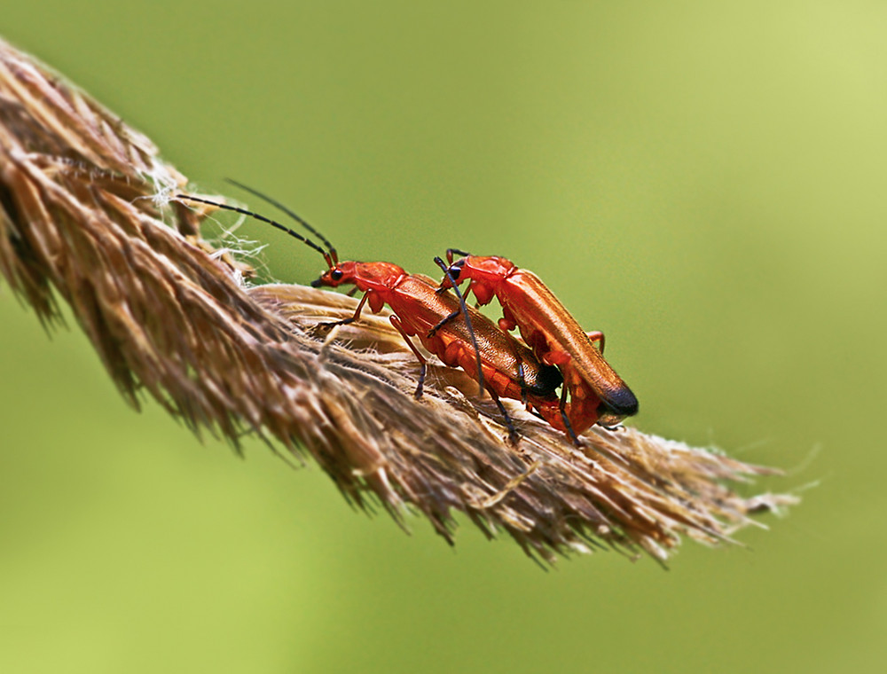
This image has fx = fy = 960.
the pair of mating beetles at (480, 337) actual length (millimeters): 16
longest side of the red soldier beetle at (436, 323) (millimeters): 15
